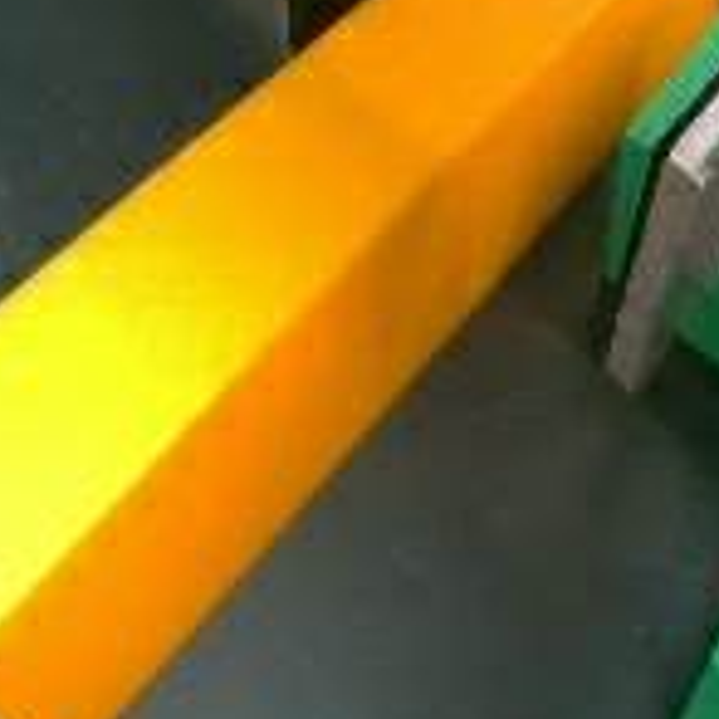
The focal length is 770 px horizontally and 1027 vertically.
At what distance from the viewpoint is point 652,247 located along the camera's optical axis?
0.110m

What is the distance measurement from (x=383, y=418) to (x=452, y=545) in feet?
0.080

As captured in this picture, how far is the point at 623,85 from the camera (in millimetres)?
167

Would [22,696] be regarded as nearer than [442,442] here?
Yes

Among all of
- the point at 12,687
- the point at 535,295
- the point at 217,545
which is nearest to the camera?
the point at 12,687

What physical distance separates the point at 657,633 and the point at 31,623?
9.5 cm

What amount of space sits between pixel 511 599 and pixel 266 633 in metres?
0.042

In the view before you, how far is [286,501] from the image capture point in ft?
0.456

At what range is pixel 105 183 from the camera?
0.555 feet

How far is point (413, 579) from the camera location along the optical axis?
0.443ft

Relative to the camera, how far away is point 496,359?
0.155 metres

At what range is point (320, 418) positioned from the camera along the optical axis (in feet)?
0.443

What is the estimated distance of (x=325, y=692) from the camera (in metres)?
0.128

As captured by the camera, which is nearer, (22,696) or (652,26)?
(22,696)

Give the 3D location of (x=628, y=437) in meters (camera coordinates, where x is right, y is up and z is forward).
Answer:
(0.051, -0.011, 0.143)

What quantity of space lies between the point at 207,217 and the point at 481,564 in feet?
0.213

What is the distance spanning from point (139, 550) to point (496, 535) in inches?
2.40

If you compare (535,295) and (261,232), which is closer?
(261,232)

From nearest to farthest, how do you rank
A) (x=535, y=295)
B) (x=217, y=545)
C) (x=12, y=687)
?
(x=12, y=687) < (x=217, y=545) < (x=535, y=295)

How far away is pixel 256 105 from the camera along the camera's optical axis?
140 mm

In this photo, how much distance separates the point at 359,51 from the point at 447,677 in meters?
0.087

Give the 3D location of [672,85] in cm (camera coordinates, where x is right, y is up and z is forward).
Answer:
(6.1, 4.0, 14.2)

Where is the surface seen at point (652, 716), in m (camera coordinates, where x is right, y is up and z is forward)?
(0.047, -0.043, 0.120)
